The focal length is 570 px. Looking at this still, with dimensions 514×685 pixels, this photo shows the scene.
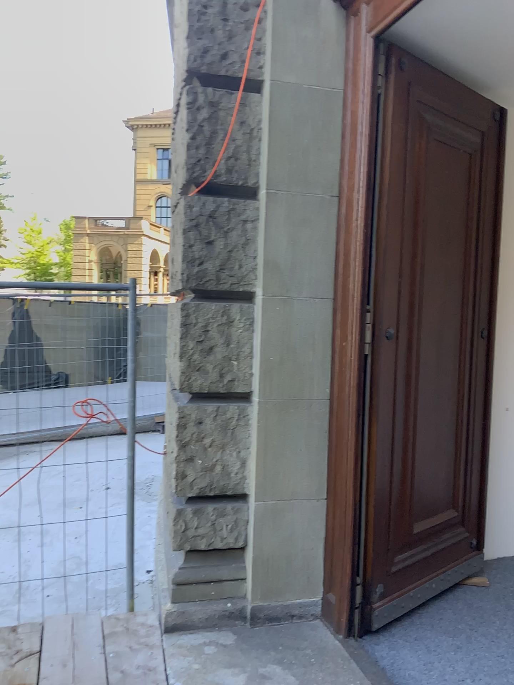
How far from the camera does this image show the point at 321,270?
2828mm

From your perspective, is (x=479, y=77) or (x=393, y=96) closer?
(x=393, y=96)

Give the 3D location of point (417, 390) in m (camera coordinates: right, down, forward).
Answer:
(0.84, 0.29, 2.95)

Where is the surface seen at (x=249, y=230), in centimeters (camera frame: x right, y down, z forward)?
(-3, -52, 281)

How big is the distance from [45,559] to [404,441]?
270cm

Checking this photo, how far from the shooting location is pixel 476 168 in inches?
126

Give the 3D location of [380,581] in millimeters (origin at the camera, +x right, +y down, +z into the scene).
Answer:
(619, 1224, 2836)

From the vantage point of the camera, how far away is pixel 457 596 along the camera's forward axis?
10.7 feet

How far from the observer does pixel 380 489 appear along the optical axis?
2.79 m

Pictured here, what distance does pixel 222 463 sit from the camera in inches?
112

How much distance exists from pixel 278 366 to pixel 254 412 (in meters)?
0.26

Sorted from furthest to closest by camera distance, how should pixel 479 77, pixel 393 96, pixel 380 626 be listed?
pixel 479 77, pixel 380 626, pixel 393 96

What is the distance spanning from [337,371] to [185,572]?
1262 millimetres

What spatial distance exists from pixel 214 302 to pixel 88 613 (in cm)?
184

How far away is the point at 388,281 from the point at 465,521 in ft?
5.34

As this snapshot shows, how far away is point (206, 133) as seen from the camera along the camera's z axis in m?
2.78

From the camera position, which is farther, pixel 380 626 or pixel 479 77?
pixel 479 77

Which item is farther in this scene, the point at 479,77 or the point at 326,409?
the point at 479,77

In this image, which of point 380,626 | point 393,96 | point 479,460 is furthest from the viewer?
point 479,460

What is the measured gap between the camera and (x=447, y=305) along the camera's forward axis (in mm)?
3135

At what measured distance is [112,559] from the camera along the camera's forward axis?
3.99m

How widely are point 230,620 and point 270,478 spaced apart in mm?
737

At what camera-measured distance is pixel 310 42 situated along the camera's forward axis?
9.01 ft
